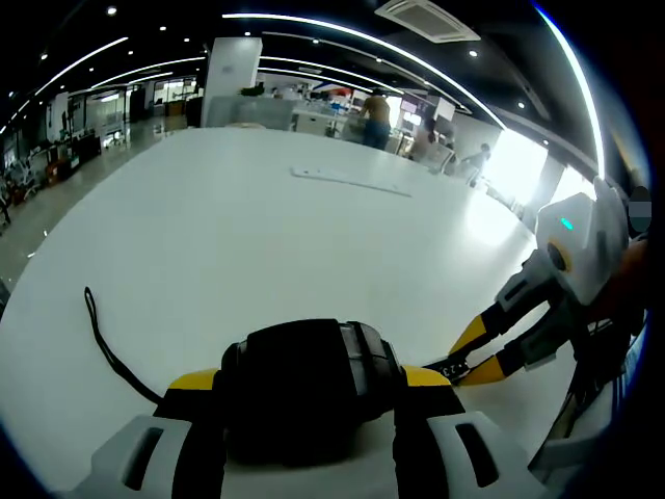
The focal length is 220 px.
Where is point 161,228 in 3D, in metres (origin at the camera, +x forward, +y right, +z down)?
(0.218, -0.195, -0.043)

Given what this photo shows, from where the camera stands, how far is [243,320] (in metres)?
0.164

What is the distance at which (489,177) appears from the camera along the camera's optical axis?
3.621 metres

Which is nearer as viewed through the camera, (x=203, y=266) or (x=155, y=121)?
(x=203, y=266)

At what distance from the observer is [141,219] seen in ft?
0.721

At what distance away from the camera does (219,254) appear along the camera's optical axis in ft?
0.693

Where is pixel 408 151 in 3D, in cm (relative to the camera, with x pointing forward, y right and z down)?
(315.8, 149.4, -188.7)

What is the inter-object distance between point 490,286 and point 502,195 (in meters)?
5.078

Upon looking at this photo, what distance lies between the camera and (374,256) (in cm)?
26.9

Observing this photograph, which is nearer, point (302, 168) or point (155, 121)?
point (302, 168)

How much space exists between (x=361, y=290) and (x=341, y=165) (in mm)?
439

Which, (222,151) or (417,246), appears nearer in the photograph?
(417,246)

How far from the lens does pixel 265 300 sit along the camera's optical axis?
18.3 cm

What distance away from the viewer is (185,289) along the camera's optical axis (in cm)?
16.9

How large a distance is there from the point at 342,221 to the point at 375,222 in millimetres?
61

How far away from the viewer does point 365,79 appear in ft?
14.228

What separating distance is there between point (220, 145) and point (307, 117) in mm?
2797
